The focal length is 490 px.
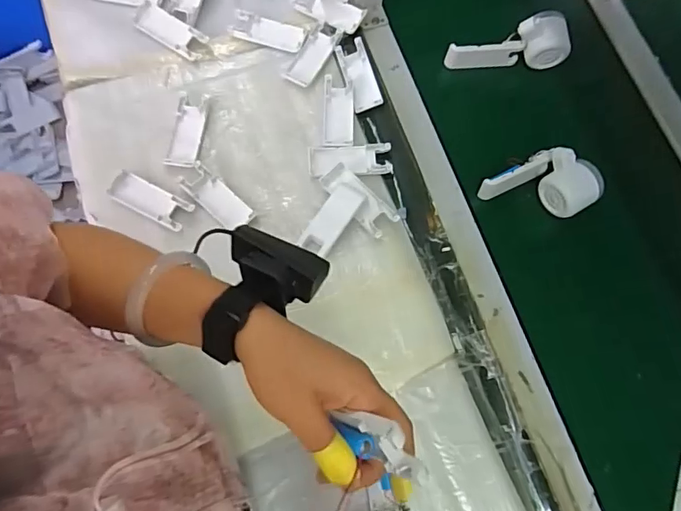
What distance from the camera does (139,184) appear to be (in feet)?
1.987

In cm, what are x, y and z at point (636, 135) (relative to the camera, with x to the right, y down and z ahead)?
(47.0, -19.1, 77.9)

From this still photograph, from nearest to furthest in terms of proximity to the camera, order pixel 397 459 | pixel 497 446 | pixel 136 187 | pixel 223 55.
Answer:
pixel 397 459
pixel 497 446
pixel 136 187
pixel 223 55

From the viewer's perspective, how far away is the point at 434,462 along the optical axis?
542 millimetres

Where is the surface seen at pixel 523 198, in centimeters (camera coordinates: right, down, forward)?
(23.8, -7.4, 63.7)

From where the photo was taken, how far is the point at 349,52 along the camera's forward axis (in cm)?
67.8

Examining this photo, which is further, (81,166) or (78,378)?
(81,166)

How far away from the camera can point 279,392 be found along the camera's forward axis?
293 mm

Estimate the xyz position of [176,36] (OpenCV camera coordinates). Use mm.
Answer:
(-220, -295, 661)

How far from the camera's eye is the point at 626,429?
60.0cm

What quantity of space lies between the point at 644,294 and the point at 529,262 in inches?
5.28

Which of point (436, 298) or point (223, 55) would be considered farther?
point (223, 55)

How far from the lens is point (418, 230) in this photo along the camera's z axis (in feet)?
2.014

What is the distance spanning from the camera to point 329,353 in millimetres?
311

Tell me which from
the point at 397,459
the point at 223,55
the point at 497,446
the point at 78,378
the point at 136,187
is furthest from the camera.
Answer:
the point at 223,55

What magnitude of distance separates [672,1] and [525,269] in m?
0.483

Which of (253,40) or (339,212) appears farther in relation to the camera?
(253,40)

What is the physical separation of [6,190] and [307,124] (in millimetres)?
378

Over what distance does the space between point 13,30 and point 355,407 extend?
96.0cm

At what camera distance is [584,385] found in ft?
2.047

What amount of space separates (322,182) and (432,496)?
38.2 cm

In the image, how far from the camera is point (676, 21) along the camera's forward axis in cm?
73.5

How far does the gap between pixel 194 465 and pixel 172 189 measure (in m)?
0.382
